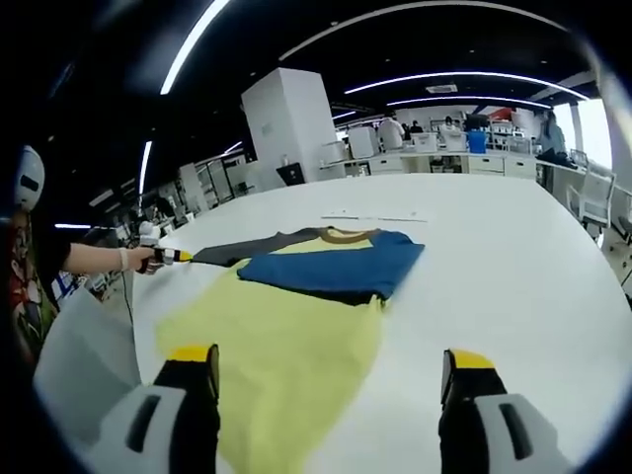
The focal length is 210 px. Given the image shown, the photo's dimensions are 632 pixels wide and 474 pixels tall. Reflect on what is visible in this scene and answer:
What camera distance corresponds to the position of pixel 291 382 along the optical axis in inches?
6.57

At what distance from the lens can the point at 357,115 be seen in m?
5.300

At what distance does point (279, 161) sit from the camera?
2953mm

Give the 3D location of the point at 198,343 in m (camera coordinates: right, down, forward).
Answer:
(-0.183, 0.131, 0.234)

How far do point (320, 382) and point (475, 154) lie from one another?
2.315 metres

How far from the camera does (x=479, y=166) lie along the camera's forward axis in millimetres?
1548

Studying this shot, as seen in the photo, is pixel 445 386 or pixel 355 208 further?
pixel 355 208

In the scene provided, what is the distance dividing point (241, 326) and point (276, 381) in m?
0.110

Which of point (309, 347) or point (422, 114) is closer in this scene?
point (309, 347)

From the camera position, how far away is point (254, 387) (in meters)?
0.166

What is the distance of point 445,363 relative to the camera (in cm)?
8.7

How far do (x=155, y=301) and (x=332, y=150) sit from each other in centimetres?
263.6

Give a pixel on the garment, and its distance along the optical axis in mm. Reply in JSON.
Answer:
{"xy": [296, 346], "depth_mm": 208}

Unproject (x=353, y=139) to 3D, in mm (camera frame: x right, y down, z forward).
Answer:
(317, -1376, 2291)

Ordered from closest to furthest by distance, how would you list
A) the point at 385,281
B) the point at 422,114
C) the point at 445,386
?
the point at 445,386 < the point at 385,281 < the point at 422,114

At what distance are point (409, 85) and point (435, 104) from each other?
1.093m

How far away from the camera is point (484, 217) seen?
36.2cm

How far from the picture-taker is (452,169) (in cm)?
379.0
